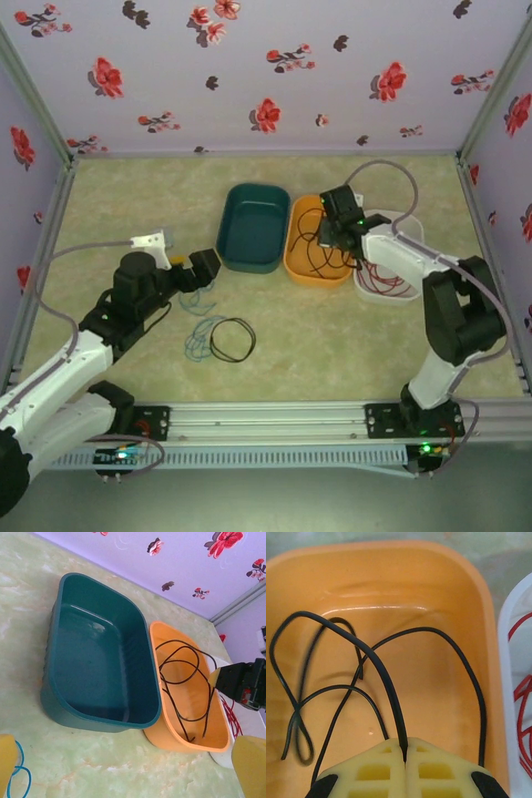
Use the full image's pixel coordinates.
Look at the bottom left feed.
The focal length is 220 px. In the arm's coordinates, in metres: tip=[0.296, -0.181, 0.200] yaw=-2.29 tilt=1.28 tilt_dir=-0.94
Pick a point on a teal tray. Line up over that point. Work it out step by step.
Teal tray: at (93, 717)
Where the gripper would land: (11, 792)
Error right in the image: about 0.044 m
Error up in the image: about 0.067 m
Image right, in the arm's axes = (cos(yaw), sin(yaw)) = (cos(-2.29), sin(-2.29)) = (-0.659, -0.752)
Image up, in the arm's axes = (-sin(yaw), cos(yaw)) = (0.752, -0.659)
Move = error right * image right + error up * image up = 0.044 * (-0.659, -0.752) + 0.067 * (0.752, -0.659) = (0.021, -0.077) m
New position = tip + move = (0.296, -0.181) + (0.021, -0.077) = (0.317, -0.258) m
Length of the move = sqrt(0.021^2 + (-0.077)^2) = 0.080 m
Already lined up (within 0.02 m)? 0.080 >= 0.02, so no
